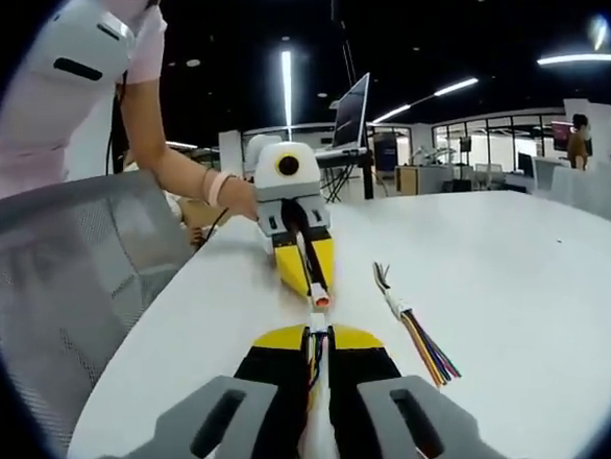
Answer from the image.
The straight-line distance between the spot at (140,226) and the connector near (319,295) is twenty-seven centimetres.
By my estimate, the spot at (140,226) is twenty-five centimetres from the camera.
Seen from the camera, the connector near (319,295) lies at a depth of sixteen centimetres.
Relative to the camera, the spot at (356,107) sits at a depth of sixty-one centimetres.
Of the spot at (468,335) and the spot at (294,115), the camera is farther from the spot at (294,115).
